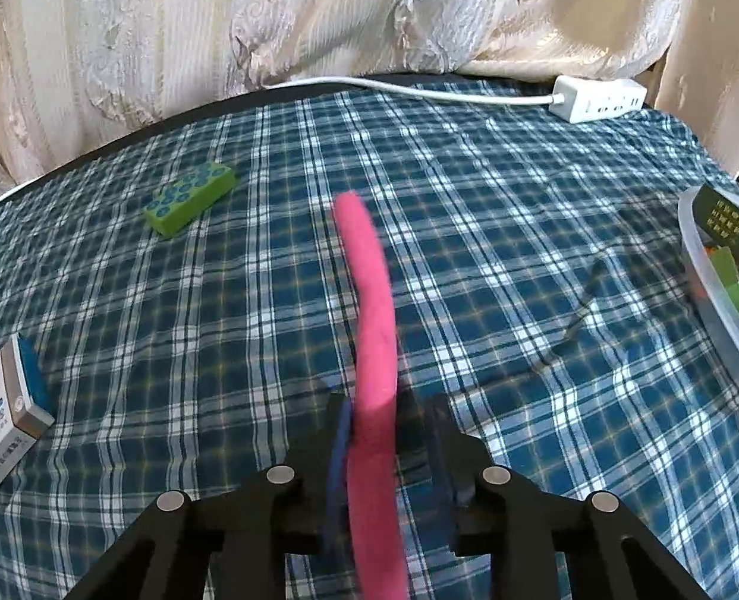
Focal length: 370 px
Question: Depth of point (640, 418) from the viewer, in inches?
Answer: 4.8 inches.

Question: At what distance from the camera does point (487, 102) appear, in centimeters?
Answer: 29.2 centimeters.

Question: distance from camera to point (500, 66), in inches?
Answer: 12.3 inches.

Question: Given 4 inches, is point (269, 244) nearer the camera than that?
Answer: No.

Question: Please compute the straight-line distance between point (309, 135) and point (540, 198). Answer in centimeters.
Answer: 18.0 centimeters.

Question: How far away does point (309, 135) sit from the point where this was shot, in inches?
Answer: 10.5 inches.

